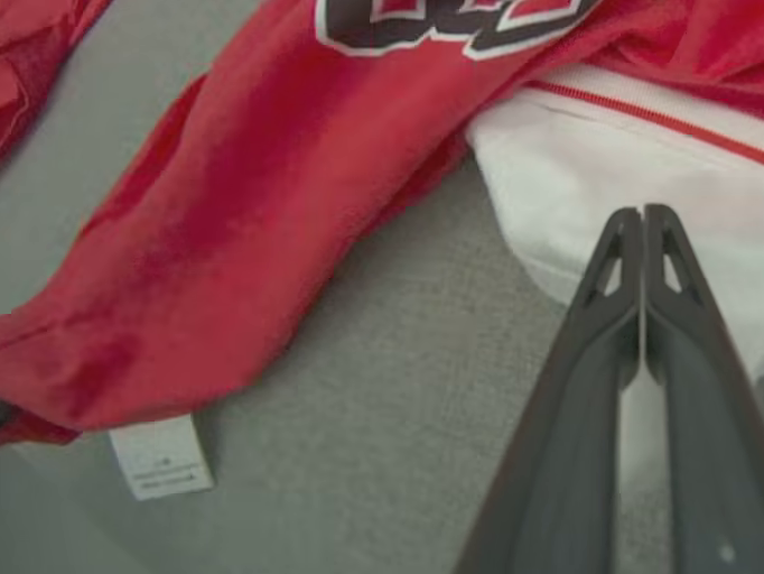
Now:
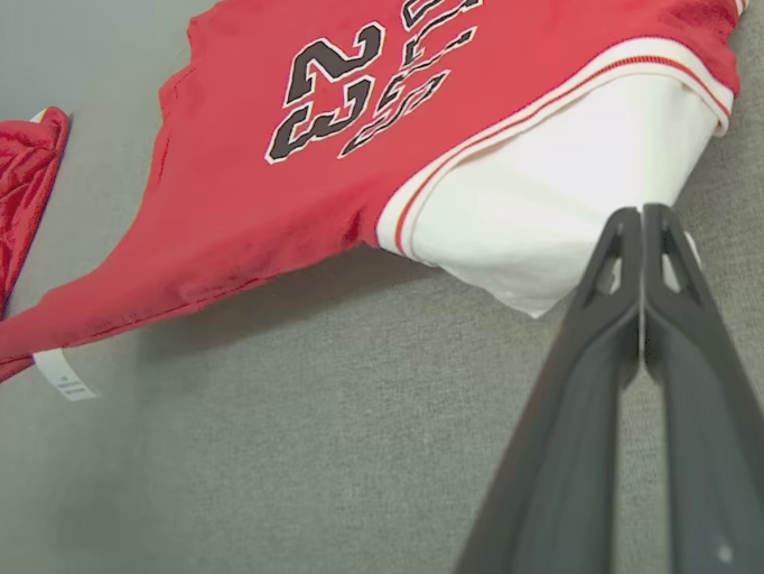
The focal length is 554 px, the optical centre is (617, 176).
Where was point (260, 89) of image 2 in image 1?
out of view
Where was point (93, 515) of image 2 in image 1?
hidden
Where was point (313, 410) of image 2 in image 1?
[442, 464]
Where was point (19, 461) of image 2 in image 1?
[21, 267]
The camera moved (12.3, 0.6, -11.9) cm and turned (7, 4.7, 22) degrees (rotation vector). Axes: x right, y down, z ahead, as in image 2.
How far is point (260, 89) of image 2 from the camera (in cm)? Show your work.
Match in image 1: out of view, so can't triangulate
Estimated depth ~ 36.8 cm
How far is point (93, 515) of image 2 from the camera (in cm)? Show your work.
Match in image 1: hidden, so can't triangulate
Estimated depth ~ 32.4 cm
